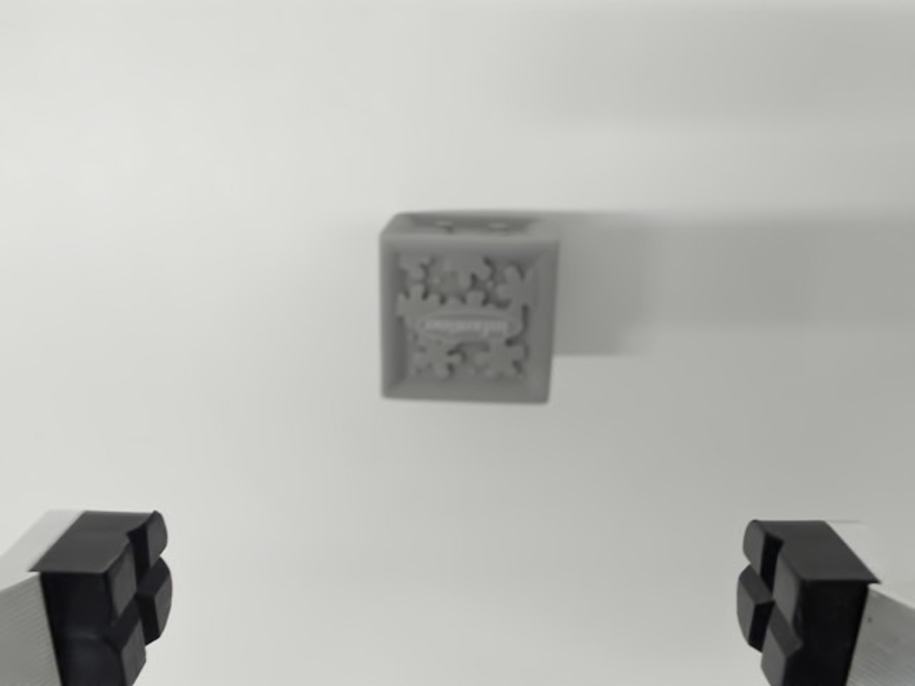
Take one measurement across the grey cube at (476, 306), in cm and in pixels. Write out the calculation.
Physical size: about 5.4 cm
Edge pixels: (381, 303), (554, 309)
Apparent size = sqrt((554 - 381)^2 + (309 - 303)^2) = 173 px
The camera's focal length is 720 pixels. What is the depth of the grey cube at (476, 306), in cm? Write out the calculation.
Depth = focal length * physical size / apparent size = 720 * 5.4 / 173 = 22.5 cm
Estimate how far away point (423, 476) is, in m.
0.297
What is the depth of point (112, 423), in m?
0.292
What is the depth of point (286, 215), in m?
0.267
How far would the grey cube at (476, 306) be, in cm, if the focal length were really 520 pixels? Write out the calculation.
Depth = focal length * physical size / apparent size = 520 * 5.4 / 173 = 16.2 cm
